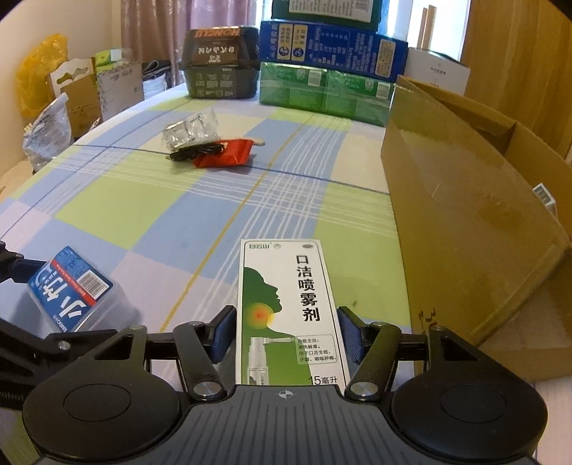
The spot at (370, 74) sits 15.8 in from the camera.
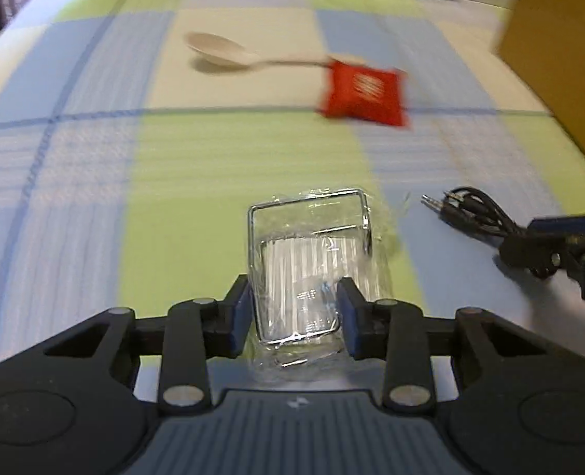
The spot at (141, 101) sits 9.9 in from the camera.
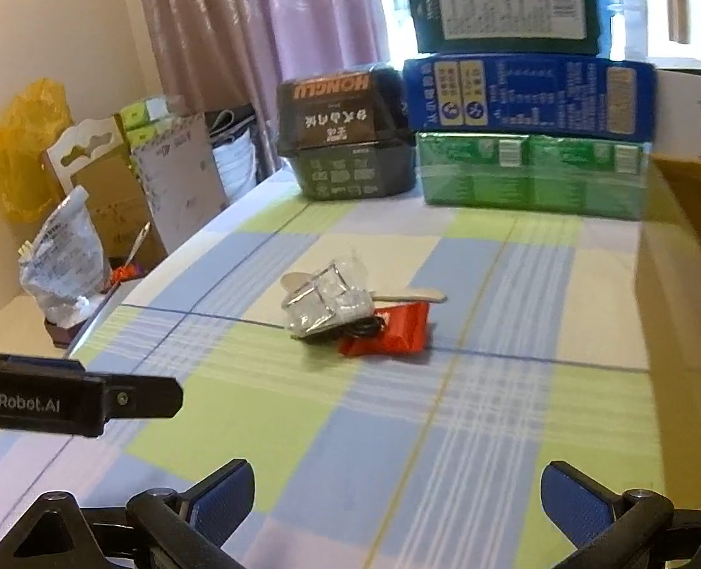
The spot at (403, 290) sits 17.2 in from the camera.
